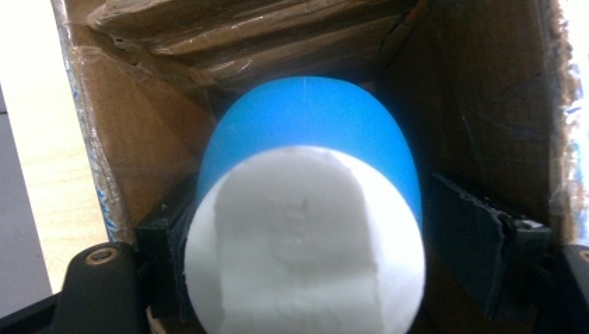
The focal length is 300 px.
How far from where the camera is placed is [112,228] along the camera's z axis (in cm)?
6.6

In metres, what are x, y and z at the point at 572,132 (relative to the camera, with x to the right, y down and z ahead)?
(0.056, -0.007, 0.060)

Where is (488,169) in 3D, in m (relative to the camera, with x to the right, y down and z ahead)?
(0.049, 0.001, 0.077)

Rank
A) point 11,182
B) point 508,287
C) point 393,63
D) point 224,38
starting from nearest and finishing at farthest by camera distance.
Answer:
1. point 508,287
2. point 224,38
3. point 393,63
4. point 11,182

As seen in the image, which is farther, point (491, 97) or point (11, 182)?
point (11, 182)

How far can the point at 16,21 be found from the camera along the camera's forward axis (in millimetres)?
268

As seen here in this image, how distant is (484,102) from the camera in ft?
0.27

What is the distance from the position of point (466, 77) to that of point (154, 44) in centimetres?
9.6

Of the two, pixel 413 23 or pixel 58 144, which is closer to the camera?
pixel 413 23

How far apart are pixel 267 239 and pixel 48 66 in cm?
31.4

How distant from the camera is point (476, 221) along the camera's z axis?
2.79 inches

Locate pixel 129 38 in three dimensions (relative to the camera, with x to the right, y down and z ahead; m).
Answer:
(-0.047, -0.037, 0.086)

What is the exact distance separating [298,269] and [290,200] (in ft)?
0.04

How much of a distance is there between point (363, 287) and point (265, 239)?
0.070 feet

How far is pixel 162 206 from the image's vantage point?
0.244 feet

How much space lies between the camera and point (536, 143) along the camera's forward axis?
6.7 centimetres

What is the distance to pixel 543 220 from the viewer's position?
0.06 meters

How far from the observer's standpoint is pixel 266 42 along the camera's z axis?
0.11 m

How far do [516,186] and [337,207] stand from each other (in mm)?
42

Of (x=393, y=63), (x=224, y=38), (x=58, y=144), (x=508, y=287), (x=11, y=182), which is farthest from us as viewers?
(x=11, y=182)

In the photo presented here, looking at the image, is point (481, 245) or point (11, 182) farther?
point (11, 182)

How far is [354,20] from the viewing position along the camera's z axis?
0.363 feet

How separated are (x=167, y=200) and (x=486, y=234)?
0.252 feet
